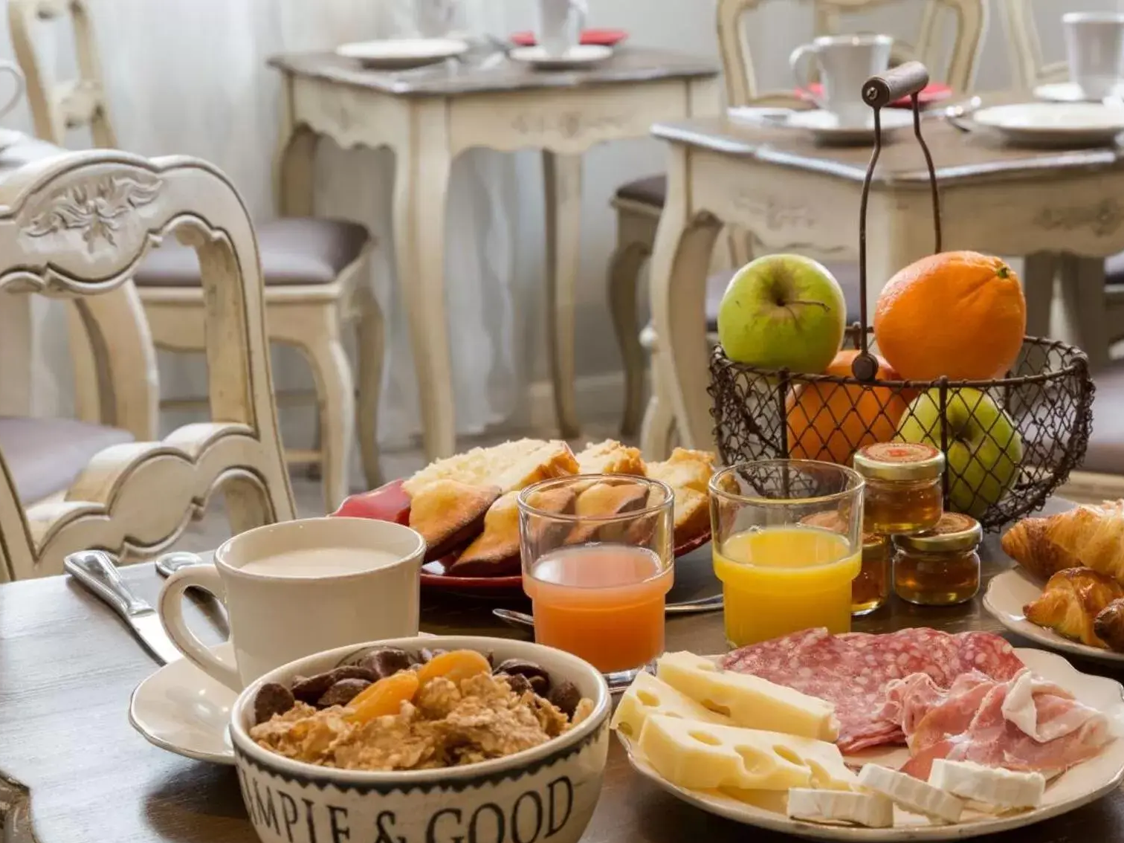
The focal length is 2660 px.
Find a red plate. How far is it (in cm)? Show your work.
Pixel: (512, 580)
Endpoints: (424, 586), (710, 537)
Size in the image = √((710 - 424)² + (586 - 537)²) = 290 px
Real size ≈ 16.0 cm
Depth = focal length × real size / size in the image = 2660 × 16.0 / 290 = 146.8 cm
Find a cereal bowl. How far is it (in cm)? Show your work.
Pixel: (427, 808)
Endpoints: (253, 827), (601, 783)
Size in the image = √((601 - 253)² + (827 - 783)²) = 351 px
Real size ≈ 14.6 cm
Depth = focal length × real size / size in the image = 2660 × 14.6 / 351 = 110.6 cm
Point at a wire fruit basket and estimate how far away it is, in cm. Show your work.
Pixel: (942, 414)
Endpoints: (713, 350), (1079, 455)
Size in the image = √((1079 - 713)² + (455 - 350)²) = 381 px
Real size ≈ 22.3 cm
Depth = focal length × real size / size in the image = 2660 × 22.3 / 381 = 155.7 cm
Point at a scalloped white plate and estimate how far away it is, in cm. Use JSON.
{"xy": [975, 822], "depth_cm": 117.1}
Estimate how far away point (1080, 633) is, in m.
1.366
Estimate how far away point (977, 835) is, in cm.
117.8
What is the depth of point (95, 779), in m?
1.284
